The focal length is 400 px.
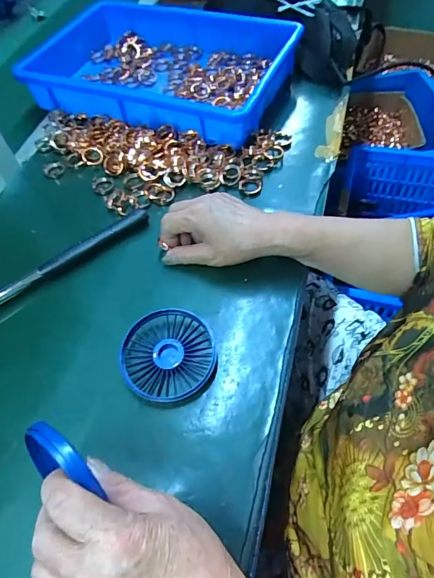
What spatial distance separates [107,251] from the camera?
0.443 m

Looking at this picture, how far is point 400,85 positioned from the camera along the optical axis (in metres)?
1.335

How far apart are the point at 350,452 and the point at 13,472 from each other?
271 mm

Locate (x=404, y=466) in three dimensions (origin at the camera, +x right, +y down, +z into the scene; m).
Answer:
(0.108, 0.102, 0.227)

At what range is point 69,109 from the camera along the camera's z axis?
0.568m

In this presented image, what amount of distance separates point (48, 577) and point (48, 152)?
0.489 meters

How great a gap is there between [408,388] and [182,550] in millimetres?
165

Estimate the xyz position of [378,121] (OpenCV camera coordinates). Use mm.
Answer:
(545, -565, 1344)

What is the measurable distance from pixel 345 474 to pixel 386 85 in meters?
1.433

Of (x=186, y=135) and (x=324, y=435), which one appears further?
(x=186, y=135)

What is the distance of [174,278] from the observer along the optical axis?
433 mm

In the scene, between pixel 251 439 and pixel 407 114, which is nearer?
pixel 251 439

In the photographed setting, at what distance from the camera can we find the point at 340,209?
928mm

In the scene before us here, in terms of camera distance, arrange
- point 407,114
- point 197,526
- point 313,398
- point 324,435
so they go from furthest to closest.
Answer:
point 407,114 > point 313,398 > point 324,435 > point 197,526

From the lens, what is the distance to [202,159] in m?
0.505

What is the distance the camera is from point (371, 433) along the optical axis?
25.9 cm

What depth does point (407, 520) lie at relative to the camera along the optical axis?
203 mm

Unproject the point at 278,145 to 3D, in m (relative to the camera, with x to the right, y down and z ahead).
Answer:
(0.082, -0.191, 0.530)

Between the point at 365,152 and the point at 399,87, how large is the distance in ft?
1.617

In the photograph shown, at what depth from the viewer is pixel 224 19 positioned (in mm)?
594

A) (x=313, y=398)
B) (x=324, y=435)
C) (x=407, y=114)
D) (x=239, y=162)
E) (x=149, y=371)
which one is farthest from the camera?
(x=407, y=114)

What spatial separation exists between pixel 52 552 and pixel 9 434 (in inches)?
6.09

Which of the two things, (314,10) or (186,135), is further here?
(314,10)
